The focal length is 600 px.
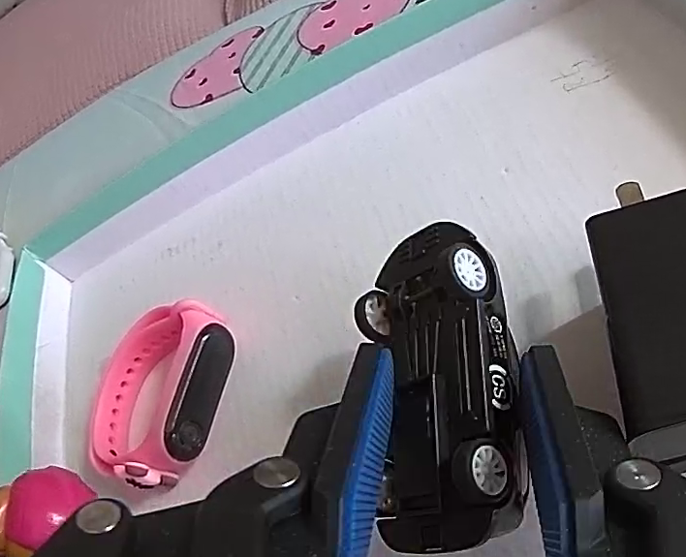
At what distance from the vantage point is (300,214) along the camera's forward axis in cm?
21.5

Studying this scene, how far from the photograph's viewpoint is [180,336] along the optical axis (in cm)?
20.0

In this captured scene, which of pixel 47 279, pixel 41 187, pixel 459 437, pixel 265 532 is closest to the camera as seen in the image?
pixel 265 532

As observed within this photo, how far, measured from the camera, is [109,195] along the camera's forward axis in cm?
23.7

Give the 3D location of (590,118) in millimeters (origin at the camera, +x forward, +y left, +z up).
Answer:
(176, -79, 51)

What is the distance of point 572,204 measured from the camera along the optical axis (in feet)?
0.538

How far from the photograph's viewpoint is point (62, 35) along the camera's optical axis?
52.4 cm

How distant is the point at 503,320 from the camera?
125 mm

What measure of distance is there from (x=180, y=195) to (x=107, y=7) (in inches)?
15.47

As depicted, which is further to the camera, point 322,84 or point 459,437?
point 322,84

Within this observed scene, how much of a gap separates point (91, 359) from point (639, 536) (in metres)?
0.217

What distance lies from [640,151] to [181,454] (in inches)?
6.53

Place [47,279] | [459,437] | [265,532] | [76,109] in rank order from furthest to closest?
1. [76,109]
2. [47,279]
3. [459,437]
4. [265,532]

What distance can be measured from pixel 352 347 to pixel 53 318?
15.3 cm

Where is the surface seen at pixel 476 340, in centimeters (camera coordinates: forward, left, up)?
(11.7, -2.6, -1.3)

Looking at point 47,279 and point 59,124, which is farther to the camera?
point 59,124

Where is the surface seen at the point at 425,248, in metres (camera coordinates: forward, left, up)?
(0.137, -0.019, 0.007)

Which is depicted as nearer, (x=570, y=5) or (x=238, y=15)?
(x=570, y=5)

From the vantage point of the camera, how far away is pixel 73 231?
24.5cm

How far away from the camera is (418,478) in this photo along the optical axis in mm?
115

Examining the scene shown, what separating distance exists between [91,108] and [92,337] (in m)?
0.206

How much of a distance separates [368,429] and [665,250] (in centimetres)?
6.8

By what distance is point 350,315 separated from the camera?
7.20 inches
